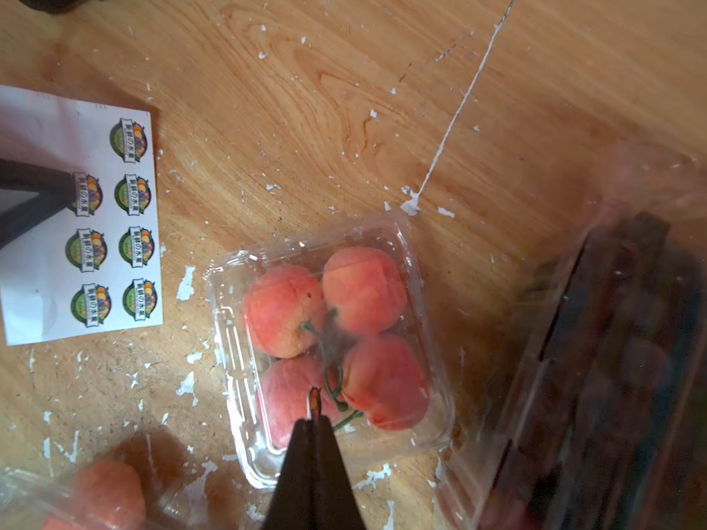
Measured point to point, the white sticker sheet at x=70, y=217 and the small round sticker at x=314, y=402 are 0.167 m apart.
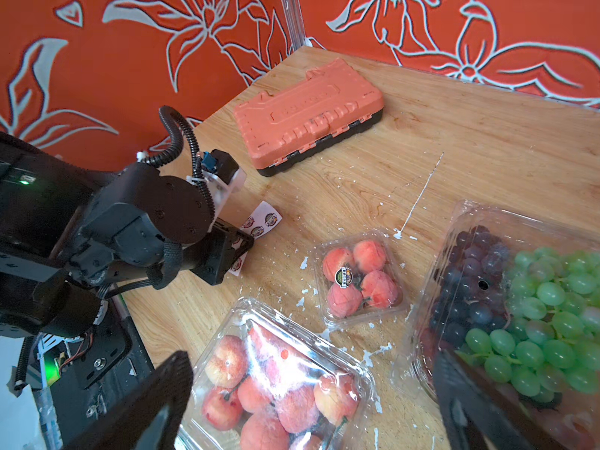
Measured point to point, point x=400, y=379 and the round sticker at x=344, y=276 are 0.118 m apart.
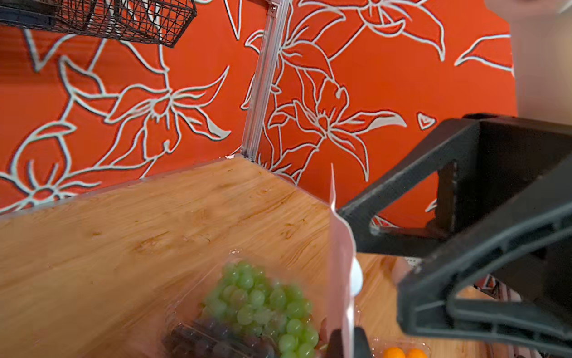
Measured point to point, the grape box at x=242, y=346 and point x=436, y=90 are 0.597 m apart.
